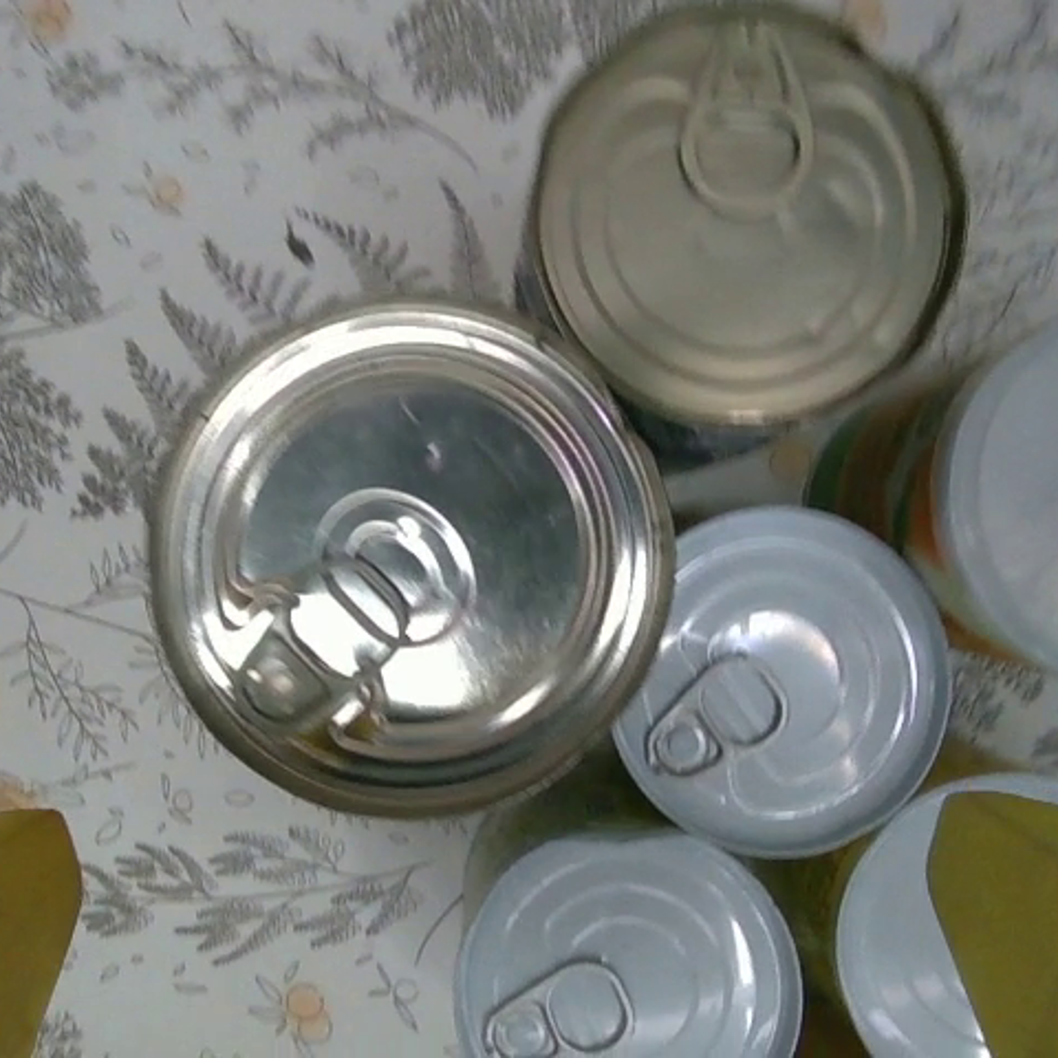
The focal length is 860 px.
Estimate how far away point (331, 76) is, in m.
0.255
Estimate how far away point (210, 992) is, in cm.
24.7
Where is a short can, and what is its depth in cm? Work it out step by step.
Location: (783, 721)
Edges: (738, 853), (849, 523)
Apparent size = √((849 - 738)² + (853 - 523)²) = 348 px
True size ≈ 7.6 cm
Distance from the camera = focal length × true size / apparent size = 860 × 7.6 / 348 = 18.8 cm
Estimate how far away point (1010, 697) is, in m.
0.244
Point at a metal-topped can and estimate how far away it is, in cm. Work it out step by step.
Location: (413, 538)
Edges: (150, 557), (671, 557)
Apparent size = 671 - 150 = 521 px
True size ≈ 8.4 cm
Distance from the camera = focal length × true size / apparent size = 860 × 8.4 / 521 = 13.9 cm
